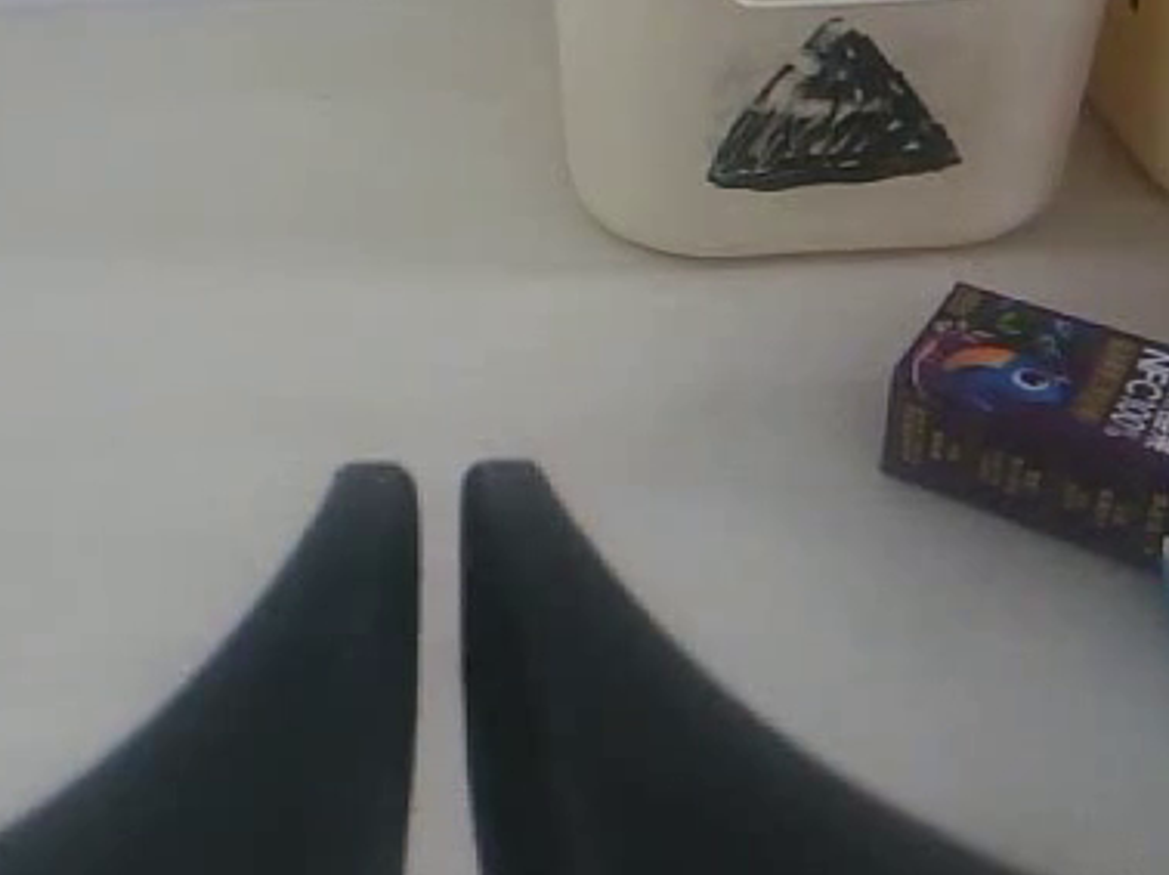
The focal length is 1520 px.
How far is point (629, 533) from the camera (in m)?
0.39
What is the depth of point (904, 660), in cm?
34.7
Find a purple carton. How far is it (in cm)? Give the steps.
Position in the image: (1096, 422)
Opposite edges: (1061, 539), (1122, 331)
Size in pixels = sqrt((1122 - 1061)**2 + (539 - 331)**2) = 217 px
Physical size ~ 5.5 cm
Depth = focal length * physical size / size in pixels = 1520 * 5.5 / 217 = 38.5 cm
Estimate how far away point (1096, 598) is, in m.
0.36
